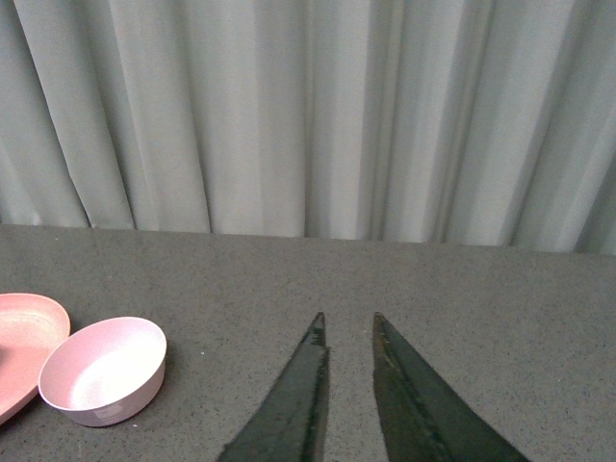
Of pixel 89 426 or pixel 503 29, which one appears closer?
pixel 89 426

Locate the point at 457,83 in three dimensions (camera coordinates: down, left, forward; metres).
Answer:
(-0.226, -0.220, 0.563)

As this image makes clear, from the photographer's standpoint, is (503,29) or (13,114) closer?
(503,29)

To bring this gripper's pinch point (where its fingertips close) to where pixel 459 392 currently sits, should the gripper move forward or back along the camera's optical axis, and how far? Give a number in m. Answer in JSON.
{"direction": "forward", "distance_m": 0.321}

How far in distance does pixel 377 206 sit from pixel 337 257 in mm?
136

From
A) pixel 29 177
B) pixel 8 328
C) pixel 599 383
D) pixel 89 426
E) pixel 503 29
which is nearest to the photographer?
pixel 89 426

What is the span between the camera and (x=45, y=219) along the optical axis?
724mm

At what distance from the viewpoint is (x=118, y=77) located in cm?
58.0

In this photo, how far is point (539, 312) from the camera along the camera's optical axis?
1.764 ft

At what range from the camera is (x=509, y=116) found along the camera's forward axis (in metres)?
0.59

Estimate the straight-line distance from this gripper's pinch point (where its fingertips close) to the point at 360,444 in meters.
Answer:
0.33

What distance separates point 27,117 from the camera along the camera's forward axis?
1.975 feet

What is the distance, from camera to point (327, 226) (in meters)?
0.73

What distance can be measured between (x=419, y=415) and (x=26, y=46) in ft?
2.38

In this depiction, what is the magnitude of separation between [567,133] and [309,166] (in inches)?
16.81

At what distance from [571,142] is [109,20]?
2.405 feet

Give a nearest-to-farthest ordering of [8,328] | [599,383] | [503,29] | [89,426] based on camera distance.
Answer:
[89,426] → [599,383] → [8,328] → [503,29]

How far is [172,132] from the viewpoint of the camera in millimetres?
606

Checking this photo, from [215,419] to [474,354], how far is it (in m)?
0.31

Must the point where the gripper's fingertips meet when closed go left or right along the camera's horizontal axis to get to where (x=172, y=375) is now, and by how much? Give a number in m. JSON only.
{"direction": "left", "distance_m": 0.165}

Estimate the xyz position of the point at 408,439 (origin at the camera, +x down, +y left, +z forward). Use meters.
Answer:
(0.033, -0.016, 0.061)

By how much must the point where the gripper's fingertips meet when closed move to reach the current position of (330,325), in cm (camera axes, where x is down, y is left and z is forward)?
(9.7, -2.1, 40.9)

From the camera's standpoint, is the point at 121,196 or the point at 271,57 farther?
the point at 121,196

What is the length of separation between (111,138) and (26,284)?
10.51 inches

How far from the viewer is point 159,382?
0.40m

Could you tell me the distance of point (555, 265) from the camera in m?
0.64

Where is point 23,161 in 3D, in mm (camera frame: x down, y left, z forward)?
(-127, 484, 645)
